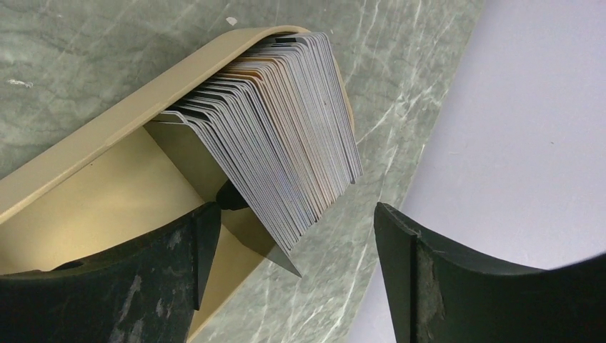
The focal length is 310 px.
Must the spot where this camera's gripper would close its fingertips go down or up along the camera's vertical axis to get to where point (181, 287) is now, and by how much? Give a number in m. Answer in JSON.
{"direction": "down", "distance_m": 0.021}

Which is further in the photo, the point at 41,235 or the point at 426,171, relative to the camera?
the point at 426,171

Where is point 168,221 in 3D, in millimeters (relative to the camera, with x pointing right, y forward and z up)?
(-78, 172, -28)

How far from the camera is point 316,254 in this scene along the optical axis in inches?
10.99

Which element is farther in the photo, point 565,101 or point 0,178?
point 565,101

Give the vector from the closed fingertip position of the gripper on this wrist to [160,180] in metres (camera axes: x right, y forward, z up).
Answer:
(-0.072, 0.014, 0.013)

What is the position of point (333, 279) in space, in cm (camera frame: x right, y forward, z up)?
(2.5, 31.2, -11.0)

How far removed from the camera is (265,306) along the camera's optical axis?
0.254 meters

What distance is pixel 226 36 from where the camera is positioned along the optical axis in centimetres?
15.1

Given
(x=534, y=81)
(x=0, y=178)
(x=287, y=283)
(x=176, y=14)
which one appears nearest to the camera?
(x=0, y=178)

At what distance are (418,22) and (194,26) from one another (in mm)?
204

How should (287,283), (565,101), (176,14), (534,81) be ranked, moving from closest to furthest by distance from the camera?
(176,14)
(287,283)
(565,101)
(534,81)

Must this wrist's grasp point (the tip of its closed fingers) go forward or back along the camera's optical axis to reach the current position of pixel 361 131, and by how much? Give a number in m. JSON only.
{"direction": "forward", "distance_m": 0.118}

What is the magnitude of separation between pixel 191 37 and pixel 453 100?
328mm

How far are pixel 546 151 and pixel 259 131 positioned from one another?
0.337 m

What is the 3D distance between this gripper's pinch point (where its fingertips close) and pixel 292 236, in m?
0.016

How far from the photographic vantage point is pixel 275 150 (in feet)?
0.437

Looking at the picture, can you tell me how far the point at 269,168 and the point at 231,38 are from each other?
0.064 m

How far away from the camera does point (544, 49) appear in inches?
13.58

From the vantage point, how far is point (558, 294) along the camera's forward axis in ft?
0.141

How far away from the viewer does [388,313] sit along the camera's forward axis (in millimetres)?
404

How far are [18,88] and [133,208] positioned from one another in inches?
2.70

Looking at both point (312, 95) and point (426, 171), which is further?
point (426, 171)

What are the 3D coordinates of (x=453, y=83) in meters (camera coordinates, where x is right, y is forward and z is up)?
(0.170, 0.361, 0.102)

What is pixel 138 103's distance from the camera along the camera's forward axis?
4.66 inches

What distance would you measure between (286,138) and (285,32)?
5.0cm

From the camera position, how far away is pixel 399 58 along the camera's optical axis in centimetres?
27.1
